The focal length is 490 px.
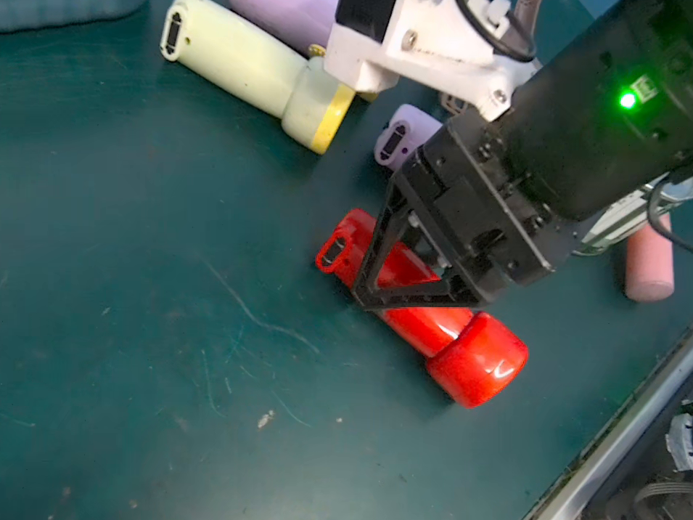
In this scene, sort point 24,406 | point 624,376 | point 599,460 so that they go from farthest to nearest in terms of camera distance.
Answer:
point 624,376
point 599,460
point 24,406

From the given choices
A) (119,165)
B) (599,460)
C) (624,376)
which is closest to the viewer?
(119,165)

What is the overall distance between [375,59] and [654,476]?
0.272 meters

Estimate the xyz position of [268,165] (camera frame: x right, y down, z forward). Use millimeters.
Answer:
(-51, -53, 305)

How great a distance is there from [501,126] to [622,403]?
8.76 inches

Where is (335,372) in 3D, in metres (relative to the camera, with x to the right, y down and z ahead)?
(-0.008, 0.058, 0.268)

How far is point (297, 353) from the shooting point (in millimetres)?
262

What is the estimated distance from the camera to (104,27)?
0.954 feet

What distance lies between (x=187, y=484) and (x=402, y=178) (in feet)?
0.528

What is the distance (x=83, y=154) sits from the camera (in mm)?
251

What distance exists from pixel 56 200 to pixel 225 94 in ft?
0.416

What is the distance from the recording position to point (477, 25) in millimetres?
218

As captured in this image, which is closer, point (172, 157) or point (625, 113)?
point (625, 113)

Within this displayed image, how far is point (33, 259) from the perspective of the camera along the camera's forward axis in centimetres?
21.5

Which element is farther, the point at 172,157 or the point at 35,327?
the point at 172,157

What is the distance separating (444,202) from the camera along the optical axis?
0.717 ft

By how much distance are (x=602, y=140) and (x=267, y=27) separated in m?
0.225

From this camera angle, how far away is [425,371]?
0.296 meters

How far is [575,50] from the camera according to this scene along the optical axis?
0.663 ft

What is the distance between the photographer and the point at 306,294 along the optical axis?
28.0 centimetres

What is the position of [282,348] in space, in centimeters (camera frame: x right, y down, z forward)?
(-3.6, 4.5, 25.9)

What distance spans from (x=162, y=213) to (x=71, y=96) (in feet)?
0.275

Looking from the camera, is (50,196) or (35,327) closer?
(35,327)
